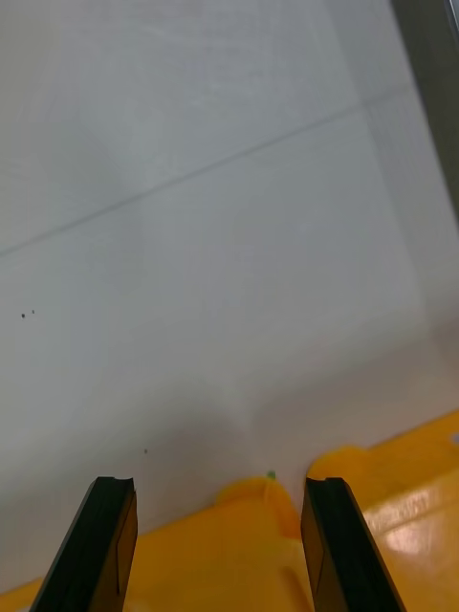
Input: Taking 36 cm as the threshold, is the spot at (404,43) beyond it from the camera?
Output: No.
